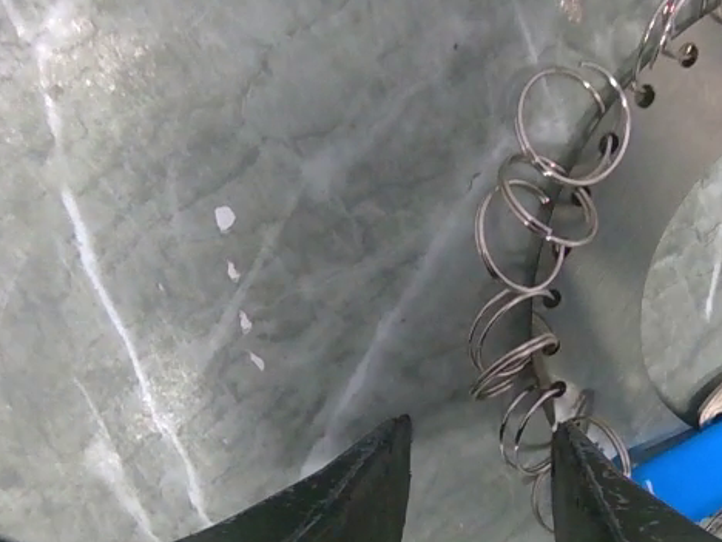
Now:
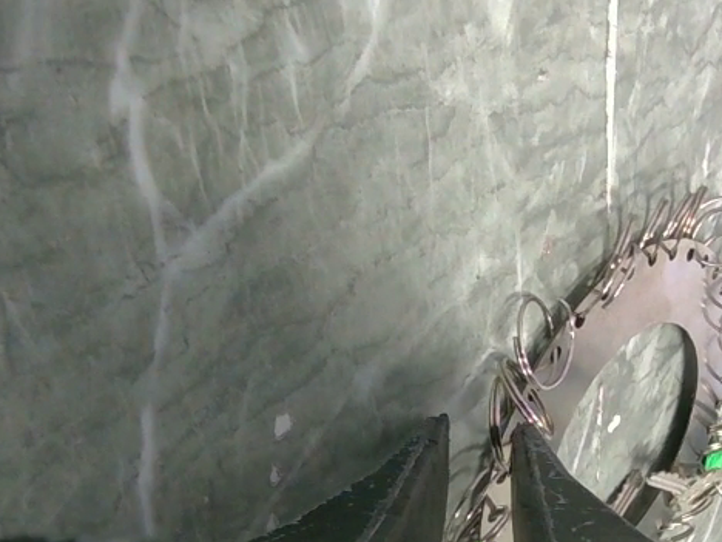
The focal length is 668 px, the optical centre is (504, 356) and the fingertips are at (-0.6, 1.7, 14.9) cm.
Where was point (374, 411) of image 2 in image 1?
[342, 211]
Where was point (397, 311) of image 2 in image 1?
[339, 92]
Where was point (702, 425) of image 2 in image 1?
out of view
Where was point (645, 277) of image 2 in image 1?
out of view
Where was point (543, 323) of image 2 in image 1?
[592, 108]
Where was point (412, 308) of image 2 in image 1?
[361, 89]
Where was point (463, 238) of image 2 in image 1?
out of view
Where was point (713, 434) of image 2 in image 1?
out of view
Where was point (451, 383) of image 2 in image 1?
[450, 185]
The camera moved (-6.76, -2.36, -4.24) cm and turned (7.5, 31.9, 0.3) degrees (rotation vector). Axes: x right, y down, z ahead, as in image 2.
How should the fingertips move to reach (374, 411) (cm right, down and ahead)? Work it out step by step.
Same point in image 1: (342, 211)
Lens distortion: small
Without the rotation = (342, 211) rotated by (-7.5, -31.9, -0.3) degrees = (-166, 268)
Parallax in x = -166 - 374 = -540 px
Pixels from centre = -166 - 504 = -670 px
Depth = (focal length * move right - pixels from centre * move ahead) / parallax = (668 * (-6.76) - (-670) * (-4.24)) / (-540) = (-4515.68 - 2840.8) / (-540) = -7356.48 / (-540) = 13.6 cm
Right of the camera = (x - centre x) * depth / focal length = (374 - 504) * 13.6 / 668 = -2.6 cm
Down from the camera = (y - centre y) * depth / focal length = (411 - 356) * 13.6 / 668 = 1.1 cm
Offset = (right, down, depth) - fingertips = (-2.6, 1.1, 13.6) - (-0.6, 1.7, 14.9) = (-2.0, -0.6, -1.3) cm
Between the fingers? maybe
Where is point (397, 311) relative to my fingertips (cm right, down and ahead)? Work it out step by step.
Same point in image 1: (339, 92)
Lens distortion: small
Without the rotation = (339, 92) rotated by (-7.5, -31.9, -0.3) degrees = (-158, 115)
Parallax in x = -158 - 397 = -555 px
Pixels from centre = -158 - 504 = -662 px
Depth = (focal length * move right - pixels from centre * move ahead) / parallax = (668 * (-6.76) - (-662) * (-4.24)) / (-555) = (-4515.68 - 2806.88) / (-555) = -7322.56 / (-555) = 13.2 cm
Right of the camera = (x - centre x) * depth / focal length = (397 - 504) * 13.2 / 668 = -2.1 cm
Down from the camera = (y - centre y) * depth / focal length = (311 - 356) * 13.2 / 668 = -0.9 cm
Offset = (right, down, depth) - fingertips = (-2.1, -0.9, 13.2) - (-0.6, 1.7, 14.9) = (-1.5, -2.6, -1.7) cm
Between the fingers? no
